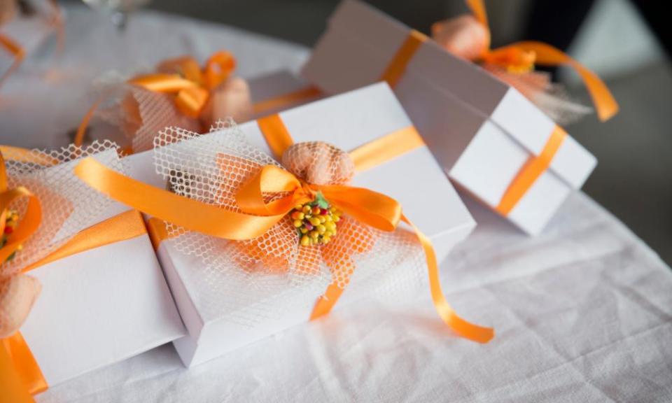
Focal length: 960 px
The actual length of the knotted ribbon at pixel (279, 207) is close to 17.1 cm.
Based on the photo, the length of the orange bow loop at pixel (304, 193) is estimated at 6.3 cm.
